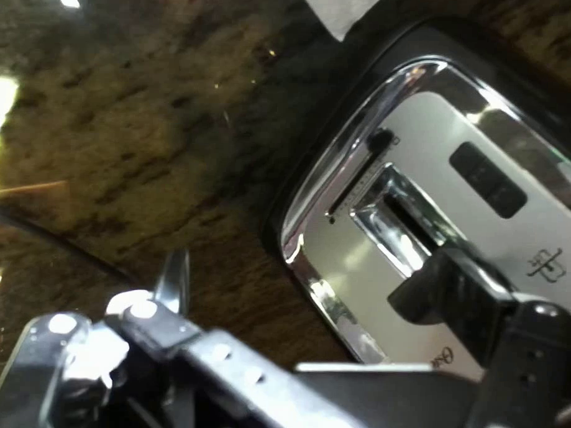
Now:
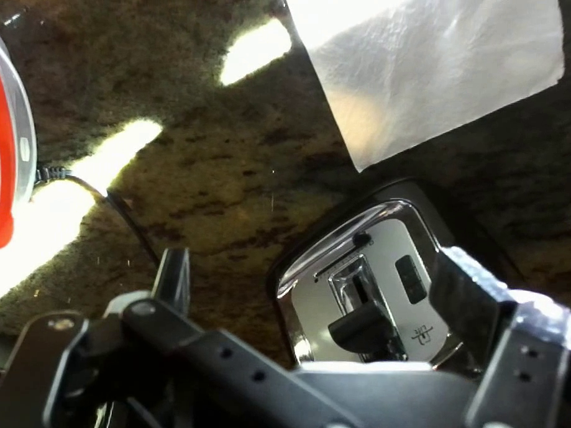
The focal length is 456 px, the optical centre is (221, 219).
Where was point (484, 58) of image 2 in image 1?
out of view
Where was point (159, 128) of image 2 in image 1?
[12, 82]
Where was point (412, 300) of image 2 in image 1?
[504, 212]
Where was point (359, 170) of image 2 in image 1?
[340, 38]
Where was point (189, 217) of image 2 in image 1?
[124, 195]
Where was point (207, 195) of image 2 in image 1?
[134, 156]
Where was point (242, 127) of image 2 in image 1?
[140, 33]
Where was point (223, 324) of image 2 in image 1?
[224, 305]
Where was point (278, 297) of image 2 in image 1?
[286, 259]
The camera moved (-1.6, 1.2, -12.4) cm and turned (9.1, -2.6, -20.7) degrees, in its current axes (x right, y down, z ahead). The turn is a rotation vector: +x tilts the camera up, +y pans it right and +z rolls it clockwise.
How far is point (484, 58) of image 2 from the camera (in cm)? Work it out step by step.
In image 1: out of view, so can't triangulate
Depth ~ 32.1 cm
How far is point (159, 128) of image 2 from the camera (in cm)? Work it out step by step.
In image 1: (12, 82)
Lens distortion: small
Without the rotation = (12, 82) rotated by (-9.1, 2.6, 20.7) degrees = (90, 101)
Disparity in x = 90 - 159 = -69 px
Pixels from centre = 90 - 221 = -131 px
Depth = (focal length * move right - pixels from centre * move ahead) / disparity = (456 * (-1.6) - (-131) * (-12.4)) / (-69) = (-729.6 - 1624.4) / (-69) = -2354 / (-69) = 34.1 cm
